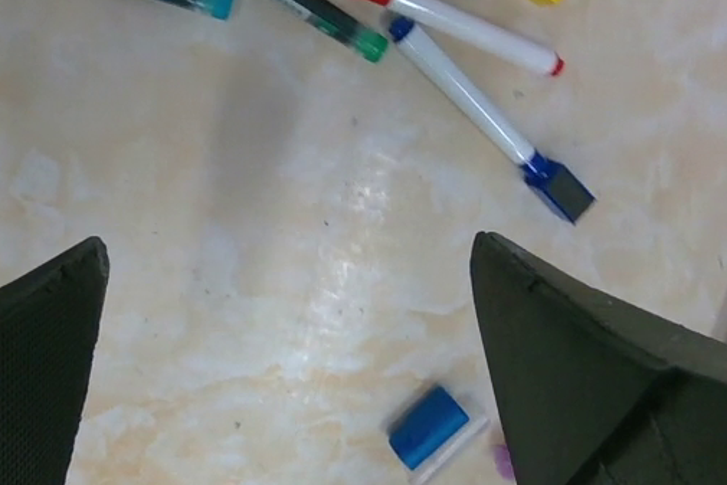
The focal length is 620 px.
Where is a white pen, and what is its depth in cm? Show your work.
Location: (549, 176)
Edge pixels: (387, 16), (583, 212)
Size in pixels = sqrt((583 - 387)**2 + (212 - 16)**2) = 277 px
Actual size ~ 10.5 cm
Depth = focal length * actual size / size in pixels = 620 * 10.5 / 277 = 23.5 cm
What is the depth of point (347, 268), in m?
0.233
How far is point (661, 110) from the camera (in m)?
0.245
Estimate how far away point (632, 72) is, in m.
0.239
